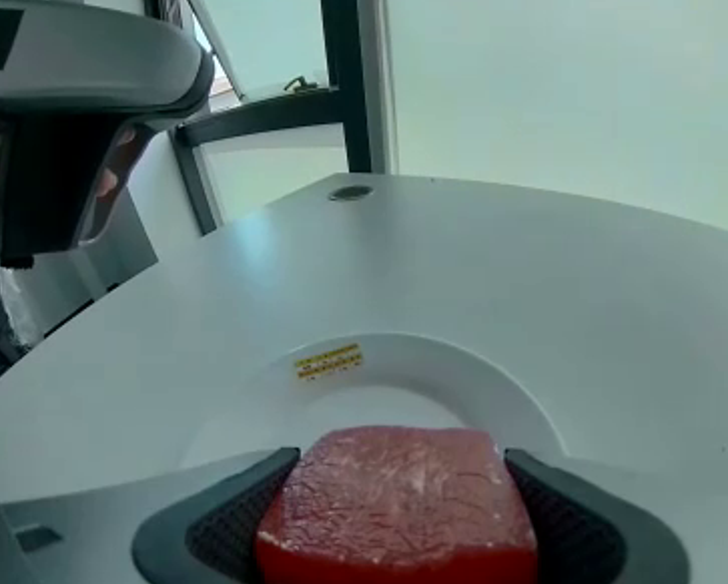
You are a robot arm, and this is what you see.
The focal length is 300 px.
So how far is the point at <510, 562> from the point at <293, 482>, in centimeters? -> Somewhere around 5.9 centimeters.
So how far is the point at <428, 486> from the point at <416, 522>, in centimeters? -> Somewhere around 1.1 centimeters.
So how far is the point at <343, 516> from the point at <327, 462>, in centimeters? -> Somewhere around 1.7 centimeters.
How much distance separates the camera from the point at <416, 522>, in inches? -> Depth: 2.4 inches.
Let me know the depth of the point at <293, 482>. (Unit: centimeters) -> I'd estimate 7.6 centimeters.
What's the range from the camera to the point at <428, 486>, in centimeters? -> Maybe 7.0 centimeters.
